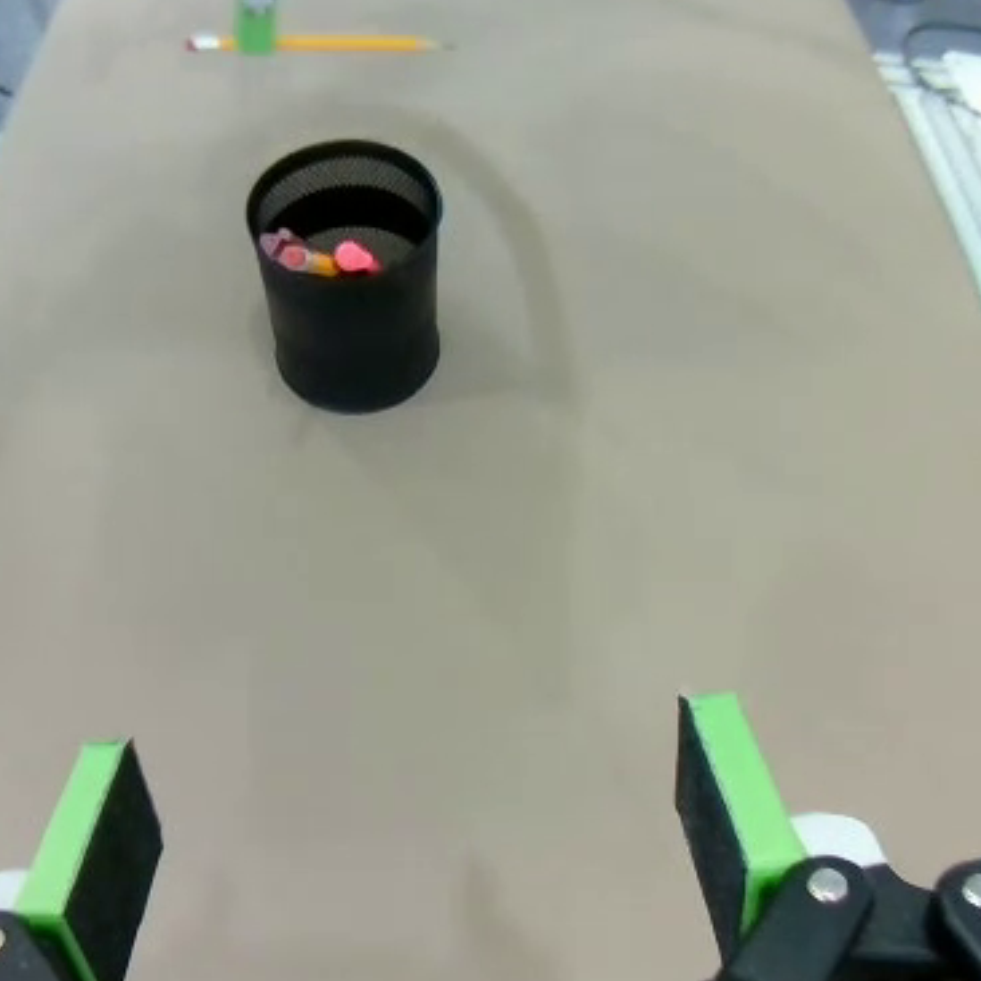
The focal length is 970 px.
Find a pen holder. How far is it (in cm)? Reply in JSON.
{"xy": [355, 333], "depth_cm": 40.9}
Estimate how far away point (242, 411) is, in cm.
46.6
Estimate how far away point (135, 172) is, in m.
0.550
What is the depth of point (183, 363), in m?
0.481
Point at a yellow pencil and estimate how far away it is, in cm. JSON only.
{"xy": [199, 38], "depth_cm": 60.9}
